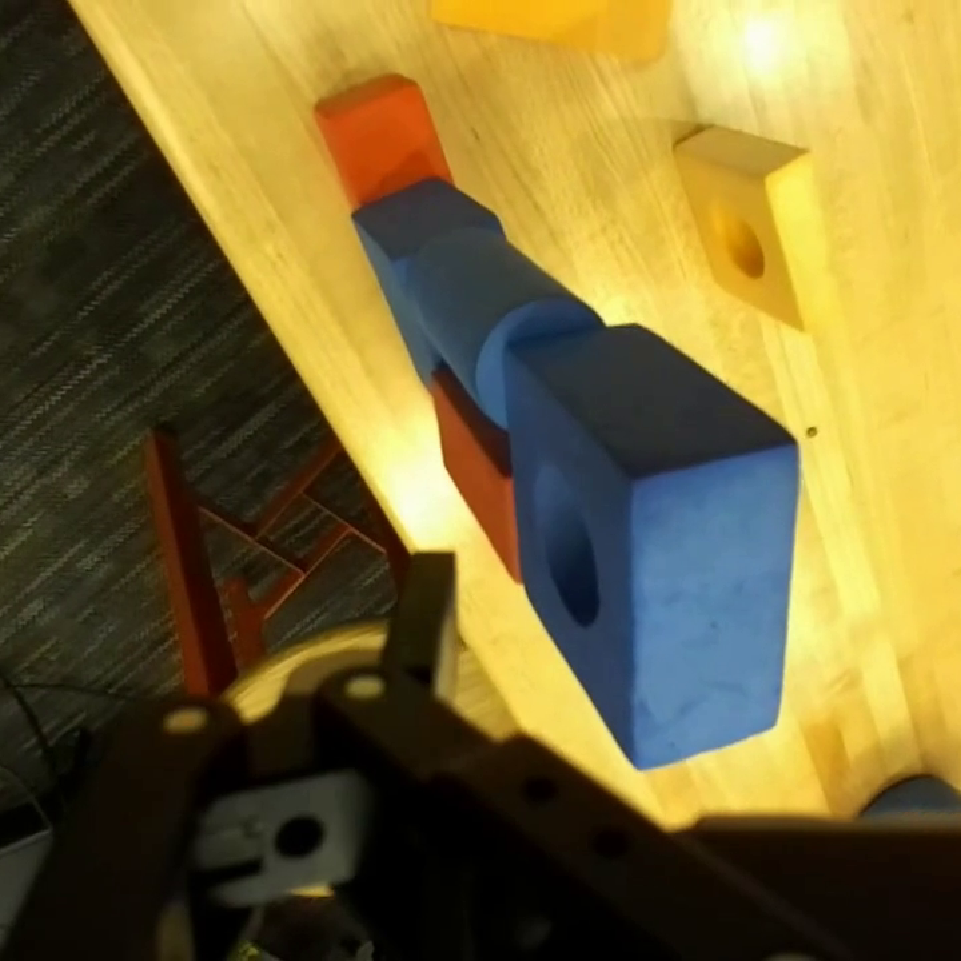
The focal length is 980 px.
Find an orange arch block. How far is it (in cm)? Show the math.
Pixel: (371, 118)
Edges: (332, 157), (433, 123)
Apparent size = sqrt((433 - 332)**2 + (157 - 123)**2) = 107 px
Physical size ~ 3.9 cm
Distance = focal length * physical size / apparent size = 980 * 3.9 / 107 = 35.7 cm
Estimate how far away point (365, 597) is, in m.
1.631
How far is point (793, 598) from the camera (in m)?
0.606
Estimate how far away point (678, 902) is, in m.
0.074
